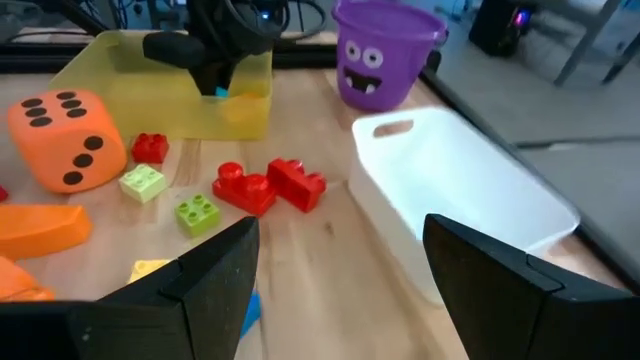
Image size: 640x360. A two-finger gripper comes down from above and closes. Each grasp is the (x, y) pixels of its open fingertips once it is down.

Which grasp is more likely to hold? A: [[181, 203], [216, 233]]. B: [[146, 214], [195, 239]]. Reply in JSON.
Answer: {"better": "A", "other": "slips"}

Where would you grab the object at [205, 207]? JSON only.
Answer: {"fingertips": [[162, 216], [233, 218]]}

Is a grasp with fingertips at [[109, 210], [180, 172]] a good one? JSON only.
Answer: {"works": true}

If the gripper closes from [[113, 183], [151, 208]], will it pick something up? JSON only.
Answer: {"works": false, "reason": "blocked"}

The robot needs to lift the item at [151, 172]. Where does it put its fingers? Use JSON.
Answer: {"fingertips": [[122, 205], [164, 171]]}

